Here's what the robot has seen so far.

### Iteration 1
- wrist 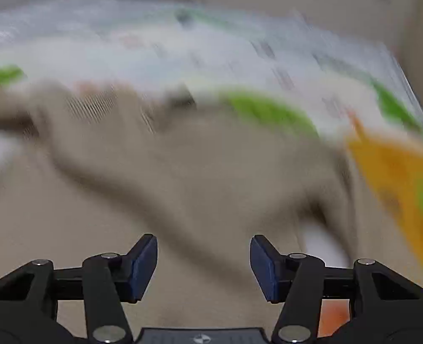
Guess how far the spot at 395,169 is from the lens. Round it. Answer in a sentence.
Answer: Looking through the camera, the spot at 395,169 is about 14in away.

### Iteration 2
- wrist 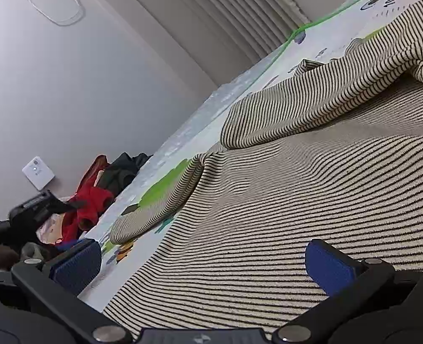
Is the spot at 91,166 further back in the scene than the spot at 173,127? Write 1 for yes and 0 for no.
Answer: 0
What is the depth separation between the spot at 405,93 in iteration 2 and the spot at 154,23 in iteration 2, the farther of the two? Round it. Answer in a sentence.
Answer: The extra depth of the spot at 154,23 in iteration 2 over the spot at 405,93 in iteration 2 is 75in.
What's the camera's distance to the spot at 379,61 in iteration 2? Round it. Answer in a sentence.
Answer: The estimated depth of the spot at 379,61 in iteration 2 from the camera is 9in.
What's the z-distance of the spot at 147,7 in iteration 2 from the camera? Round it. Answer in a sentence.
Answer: From where the picture was taken, the spot at 147,7 in iteration 2 is about 84in away.
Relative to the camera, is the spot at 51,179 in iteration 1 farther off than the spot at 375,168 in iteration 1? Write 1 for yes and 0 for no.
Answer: 0
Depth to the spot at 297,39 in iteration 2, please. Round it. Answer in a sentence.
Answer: The camera sees the spot at 297,39 in iteration 2 at a depth of 33in.
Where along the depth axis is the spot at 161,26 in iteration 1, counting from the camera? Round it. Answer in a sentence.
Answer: The spot at 161,26 in iteration 1 has a depth from the camera of 32in.
